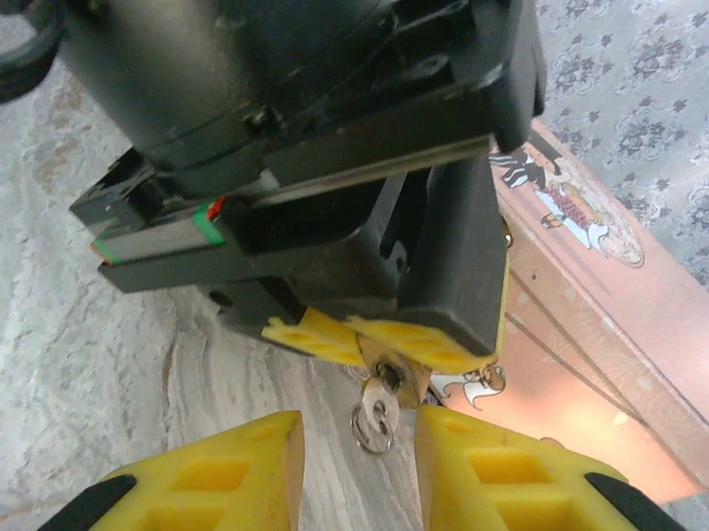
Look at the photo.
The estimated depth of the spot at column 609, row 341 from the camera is 15.5 cm.
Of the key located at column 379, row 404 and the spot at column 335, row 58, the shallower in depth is the spot at column 335, row 58.
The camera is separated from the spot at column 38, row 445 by 11.7 cm.
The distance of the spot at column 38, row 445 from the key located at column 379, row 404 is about 9.4 cm.
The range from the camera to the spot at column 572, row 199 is 22.6 cm.
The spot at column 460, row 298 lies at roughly 8.3 cm from the camera.
